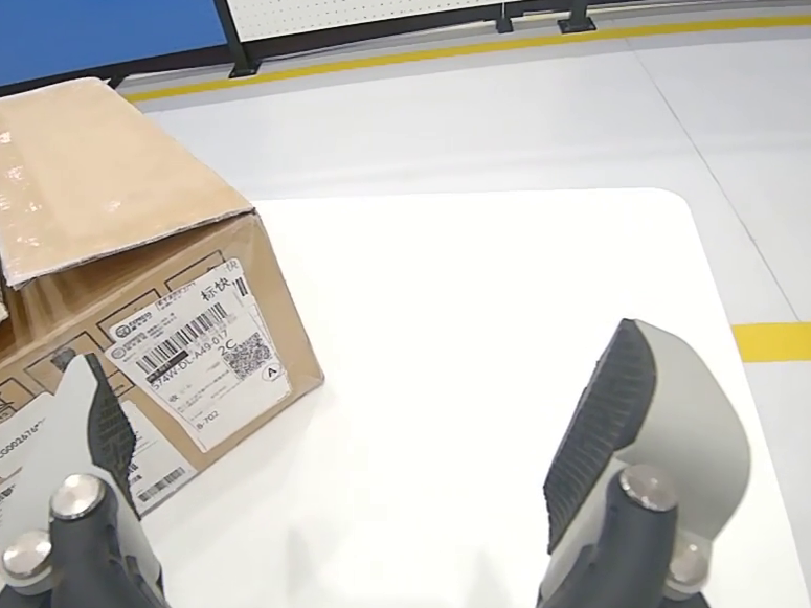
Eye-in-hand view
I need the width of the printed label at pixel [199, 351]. ~7.6 centimeters
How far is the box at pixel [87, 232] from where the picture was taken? ~25.6 centimeters
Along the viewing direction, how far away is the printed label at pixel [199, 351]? ~29.3 centimeters
